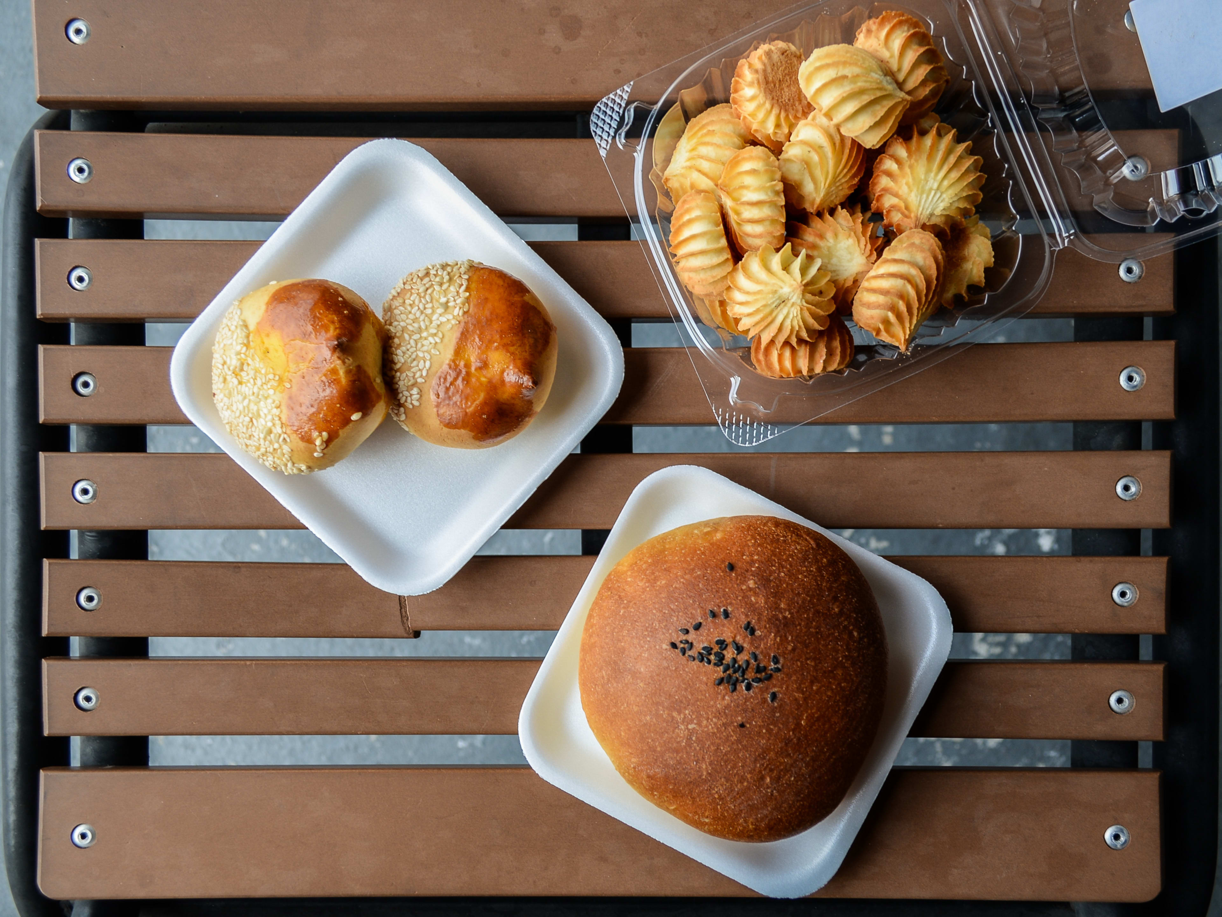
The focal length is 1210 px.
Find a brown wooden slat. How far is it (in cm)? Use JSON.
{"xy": [681, 393], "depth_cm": 54.4}
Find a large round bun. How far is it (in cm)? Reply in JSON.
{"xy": [737, 675], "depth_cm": 47.8}
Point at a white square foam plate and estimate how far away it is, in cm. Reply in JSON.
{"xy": [397, 470], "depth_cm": 54.1}
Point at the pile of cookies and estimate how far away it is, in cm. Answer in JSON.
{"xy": [827, 198], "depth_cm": 47.4}
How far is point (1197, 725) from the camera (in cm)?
55.0
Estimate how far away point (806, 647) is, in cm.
48.1
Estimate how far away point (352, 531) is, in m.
0.538
